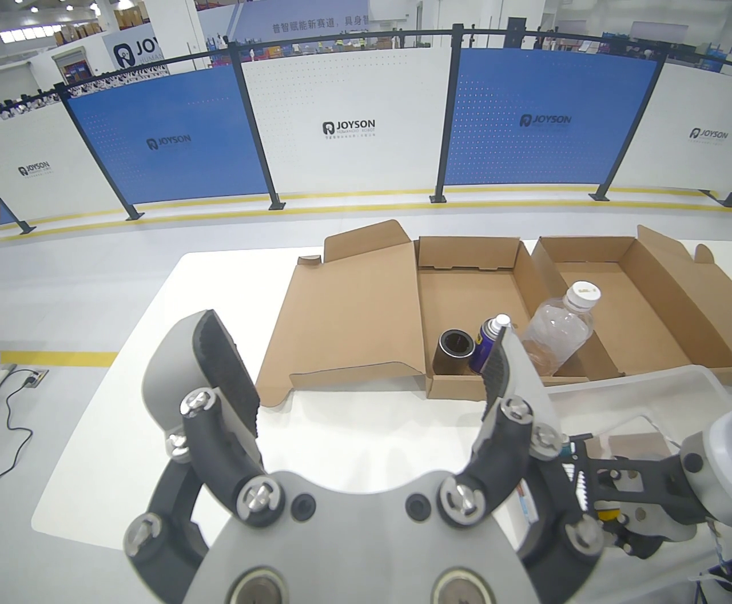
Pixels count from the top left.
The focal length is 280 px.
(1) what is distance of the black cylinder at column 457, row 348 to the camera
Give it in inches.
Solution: 16.1 inches
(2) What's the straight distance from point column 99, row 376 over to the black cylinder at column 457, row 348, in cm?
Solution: 184.3 centimeters
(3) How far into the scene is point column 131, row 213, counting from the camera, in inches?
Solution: 104.2 inches
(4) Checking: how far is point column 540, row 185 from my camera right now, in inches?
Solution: 93.7 inches
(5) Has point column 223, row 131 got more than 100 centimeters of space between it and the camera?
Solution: yes
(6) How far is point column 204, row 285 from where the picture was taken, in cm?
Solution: 61.2 centimeters
